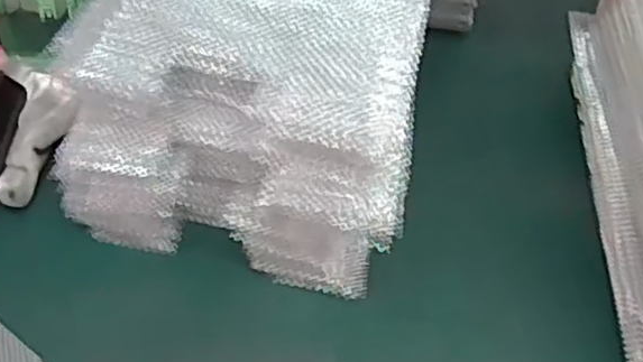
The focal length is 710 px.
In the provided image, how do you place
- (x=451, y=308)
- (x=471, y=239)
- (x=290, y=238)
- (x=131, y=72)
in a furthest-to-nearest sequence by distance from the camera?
1. (x=471, y=239)
2. (x=451, y=308)
3. (x=290, y=238)
4. (x=131, y=72)

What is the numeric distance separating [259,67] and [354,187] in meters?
0.089

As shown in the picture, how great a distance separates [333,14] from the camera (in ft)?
1.424

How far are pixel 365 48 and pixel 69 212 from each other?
243mm

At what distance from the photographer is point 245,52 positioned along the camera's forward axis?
41.8cm

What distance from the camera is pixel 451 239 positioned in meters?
0.567

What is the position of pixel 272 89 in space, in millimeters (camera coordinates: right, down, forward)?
(-29, -53, 404)

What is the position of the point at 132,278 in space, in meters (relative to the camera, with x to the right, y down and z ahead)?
(-0.138, 0.072, 0.504)

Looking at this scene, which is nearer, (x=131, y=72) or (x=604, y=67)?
(x=131, y=72)

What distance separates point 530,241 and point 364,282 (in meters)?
0.136

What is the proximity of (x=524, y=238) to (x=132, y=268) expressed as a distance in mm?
293

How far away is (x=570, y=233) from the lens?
0.574 metres

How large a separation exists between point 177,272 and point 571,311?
0.878ft

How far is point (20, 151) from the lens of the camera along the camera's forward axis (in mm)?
536

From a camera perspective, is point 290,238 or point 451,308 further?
point 451,308

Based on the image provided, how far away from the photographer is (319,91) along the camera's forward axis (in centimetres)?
40.4

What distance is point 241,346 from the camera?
47.0 centimetres

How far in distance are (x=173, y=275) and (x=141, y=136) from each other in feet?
0.395

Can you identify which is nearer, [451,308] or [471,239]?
[451,308]

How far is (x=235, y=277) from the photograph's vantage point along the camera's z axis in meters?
0.505

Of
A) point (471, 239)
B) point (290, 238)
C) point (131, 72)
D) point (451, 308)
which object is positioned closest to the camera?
point (131, 72)

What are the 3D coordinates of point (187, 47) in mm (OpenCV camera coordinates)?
(-81, -81, 416)

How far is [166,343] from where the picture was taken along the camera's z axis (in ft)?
1.525
